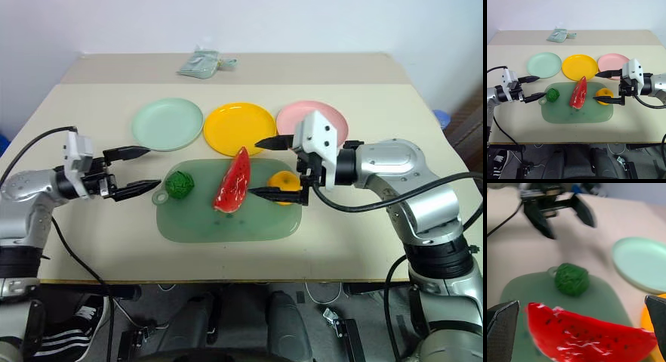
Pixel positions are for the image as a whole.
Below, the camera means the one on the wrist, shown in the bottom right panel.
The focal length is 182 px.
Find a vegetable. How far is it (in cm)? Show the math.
Location: (571, 278)
Opposite edges: (555, 275), (588, 284)
Size in the image = sqrt((588 - 555)^2 + (284 - 275)^2) = 34 px
Real size ≈ 5.7 cm
Distance from the camera = focal length * real size / size in the image = 182 * 5.7 / 34 = 30.5 cm
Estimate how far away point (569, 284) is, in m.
0.288
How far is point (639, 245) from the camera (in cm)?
47.0
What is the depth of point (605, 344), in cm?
20.5
